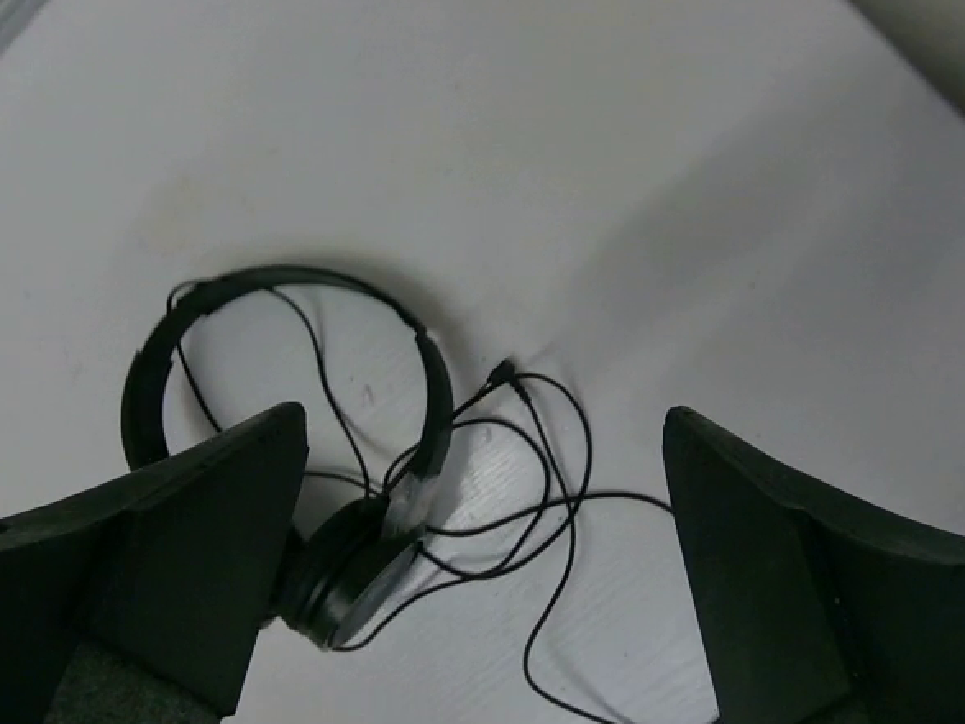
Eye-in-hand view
Input: How close are the fingertips to the small black on-ear headphones, distance-wise in centimetres? Reply in plain English.
Output: The small black on-ear headphones is 15.8 centimetres away.
